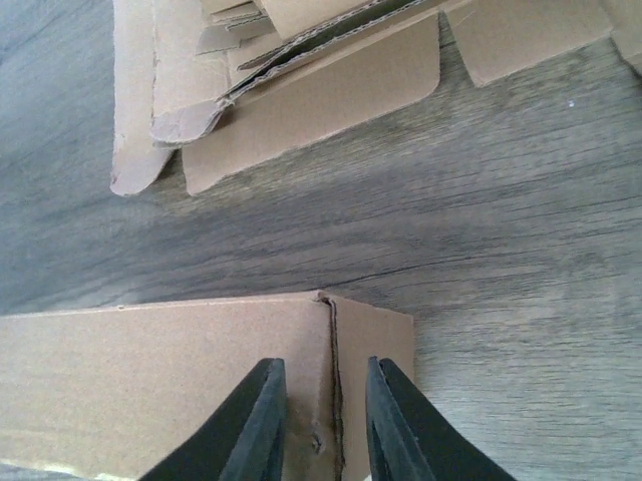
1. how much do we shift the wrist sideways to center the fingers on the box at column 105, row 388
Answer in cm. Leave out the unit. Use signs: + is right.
-7.0
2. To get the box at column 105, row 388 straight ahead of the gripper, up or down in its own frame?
down
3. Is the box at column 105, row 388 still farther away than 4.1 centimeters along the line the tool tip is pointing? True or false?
false
